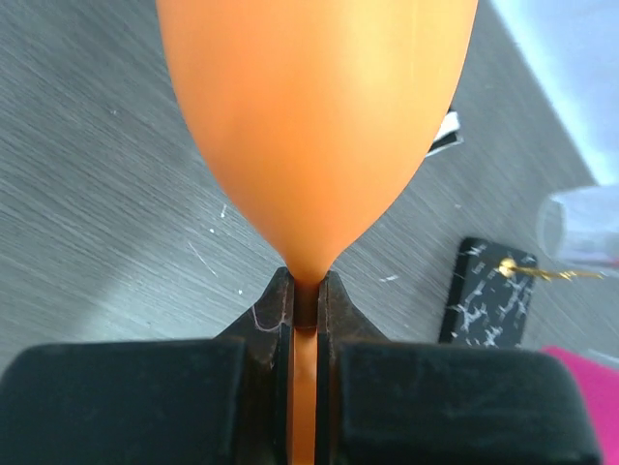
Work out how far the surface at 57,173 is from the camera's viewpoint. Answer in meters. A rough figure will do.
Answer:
Approximately 0.24 meters.
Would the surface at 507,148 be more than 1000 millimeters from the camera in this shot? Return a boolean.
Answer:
False
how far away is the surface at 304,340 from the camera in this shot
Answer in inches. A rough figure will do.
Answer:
Approximately 5 inches.
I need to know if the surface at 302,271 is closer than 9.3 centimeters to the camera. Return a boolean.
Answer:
False
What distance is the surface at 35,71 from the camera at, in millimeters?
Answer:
Approximately 228 millimeters.
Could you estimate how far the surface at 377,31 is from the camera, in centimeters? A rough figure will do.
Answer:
Approximately 7 centimeters.
